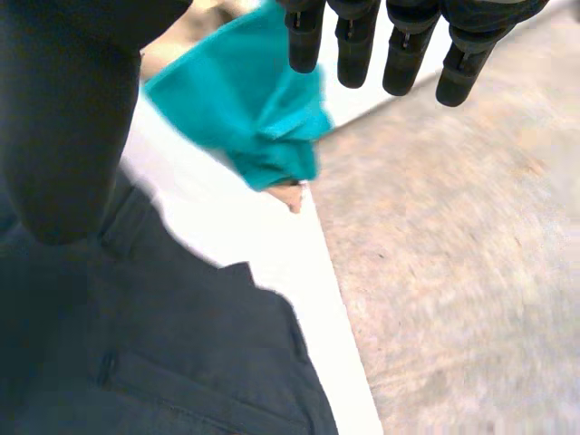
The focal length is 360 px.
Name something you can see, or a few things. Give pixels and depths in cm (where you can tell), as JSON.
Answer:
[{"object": "green cloth", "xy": [246, 109], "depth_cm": 41.7}, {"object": "bare table", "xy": [246, 236], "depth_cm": 44.1}, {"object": "garment", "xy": [164, 354]}]

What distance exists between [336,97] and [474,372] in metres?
0.602

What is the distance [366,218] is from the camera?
745mm

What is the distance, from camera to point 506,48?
0.760 m

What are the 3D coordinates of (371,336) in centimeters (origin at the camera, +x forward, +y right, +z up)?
(63.3, 15.0, -21.7)

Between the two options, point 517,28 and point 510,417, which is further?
point 517,28

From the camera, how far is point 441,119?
76.2 centimetres

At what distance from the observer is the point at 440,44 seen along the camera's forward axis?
835 mm

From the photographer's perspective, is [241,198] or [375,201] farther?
[375,201]

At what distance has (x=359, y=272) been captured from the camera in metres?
0.700

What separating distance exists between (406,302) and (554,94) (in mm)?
478

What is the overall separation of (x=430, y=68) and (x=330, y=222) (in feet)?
1.424

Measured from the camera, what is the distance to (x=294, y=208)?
646 mm

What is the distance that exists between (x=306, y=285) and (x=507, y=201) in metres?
0.385

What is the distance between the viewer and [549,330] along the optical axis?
510mm

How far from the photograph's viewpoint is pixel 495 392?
50.9cm

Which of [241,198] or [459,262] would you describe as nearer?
[241,198]

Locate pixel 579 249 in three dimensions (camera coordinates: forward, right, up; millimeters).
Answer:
(536, 444, -53)
